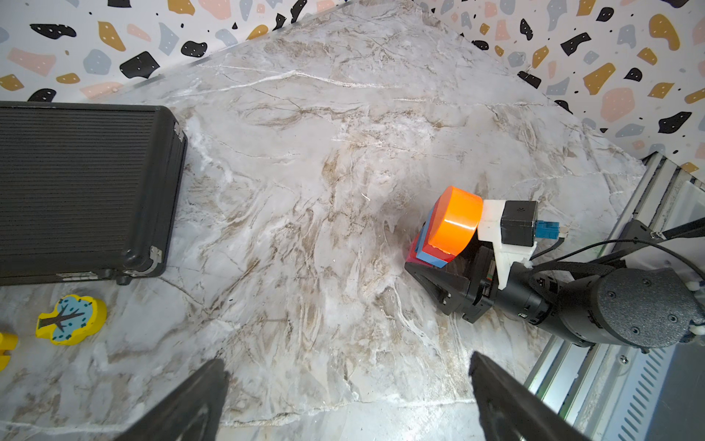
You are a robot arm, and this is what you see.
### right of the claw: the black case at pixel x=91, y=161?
No.

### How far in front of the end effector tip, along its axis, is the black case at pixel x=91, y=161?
22.7cm.

